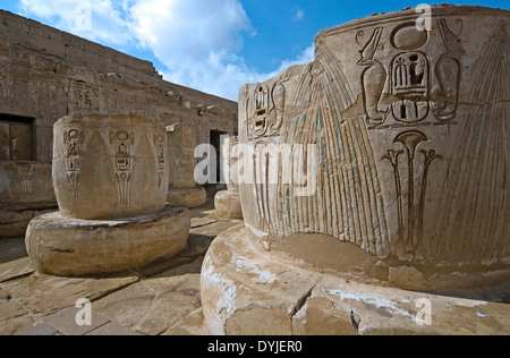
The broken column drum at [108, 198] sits 4.27m from the camera.
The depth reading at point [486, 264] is 2.32m.
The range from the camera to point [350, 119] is 2.37m.
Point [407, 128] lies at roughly 2.27m from the camera.
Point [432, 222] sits 2.28m from the camera.
